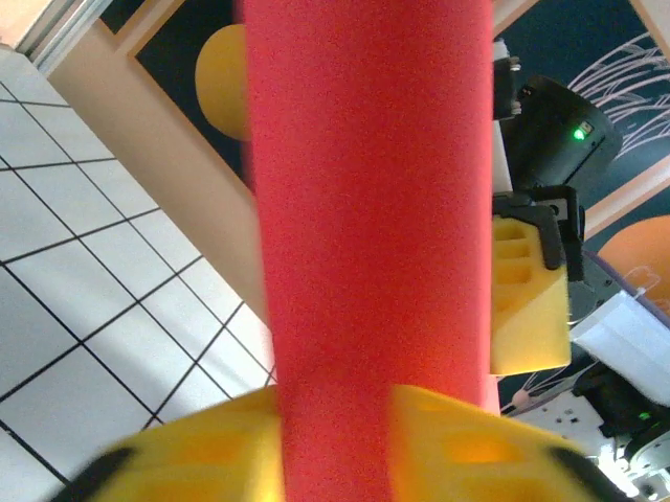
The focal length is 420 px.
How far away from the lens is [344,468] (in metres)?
0.092

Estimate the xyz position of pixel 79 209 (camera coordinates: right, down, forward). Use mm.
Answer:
(-312, -54, 504)

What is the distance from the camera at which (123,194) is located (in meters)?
0.598

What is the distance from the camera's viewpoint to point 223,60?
0.664 meters

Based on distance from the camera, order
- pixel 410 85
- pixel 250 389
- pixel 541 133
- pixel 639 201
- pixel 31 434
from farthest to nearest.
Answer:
1. pixel 639 201
2. pixel 250 389
3. pixel 31 434
4. pixel 541 133
5. pixel 410 85

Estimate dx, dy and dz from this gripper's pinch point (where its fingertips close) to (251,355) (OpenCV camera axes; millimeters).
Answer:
(-121, 115, 514)

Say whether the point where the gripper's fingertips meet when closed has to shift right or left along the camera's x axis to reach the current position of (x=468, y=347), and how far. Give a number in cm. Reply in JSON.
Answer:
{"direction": "right", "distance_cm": 2.9}

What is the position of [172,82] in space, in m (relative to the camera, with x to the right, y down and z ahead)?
(-0.264, -0.281, 0.674)

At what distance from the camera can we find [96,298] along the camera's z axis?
440 mm

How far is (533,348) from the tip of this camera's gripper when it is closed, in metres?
0.067

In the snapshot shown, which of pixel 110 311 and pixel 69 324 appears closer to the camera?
pixel 69 324

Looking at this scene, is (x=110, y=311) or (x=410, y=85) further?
(x=110, y=311)

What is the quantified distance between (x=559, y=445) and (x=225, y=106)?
70.6 centimetres

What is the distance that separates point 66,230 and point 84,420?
22.5 centimetres

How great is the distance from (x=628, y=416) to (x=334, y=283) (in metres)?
0.458

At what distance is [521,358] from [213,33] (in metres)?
0.700

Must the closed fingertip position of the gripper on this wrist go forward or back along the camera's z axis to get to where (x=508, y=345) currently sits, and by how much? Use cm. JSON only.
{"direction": "forward", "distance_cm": 2.7}

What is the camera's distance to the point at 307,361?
87mm

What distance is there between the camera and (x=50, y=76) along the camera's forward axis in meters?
0.680

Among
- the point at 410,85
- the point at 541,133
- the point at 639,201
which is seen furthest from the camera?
the point at 639,201

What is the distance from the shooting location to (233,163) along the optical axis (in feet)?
2.297

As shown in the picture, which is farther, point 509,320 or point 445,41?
point 509,320

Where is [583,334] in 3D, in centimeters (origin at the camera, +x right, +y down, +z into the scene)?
(19.4, 6.2, 31.7)

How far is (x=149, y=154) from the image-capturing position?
701 millimetres

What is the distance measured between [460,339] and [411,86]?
54 mm

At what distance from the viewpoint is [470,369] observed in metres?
0.094

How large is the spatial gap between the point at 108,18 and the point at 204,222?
1.166 feet
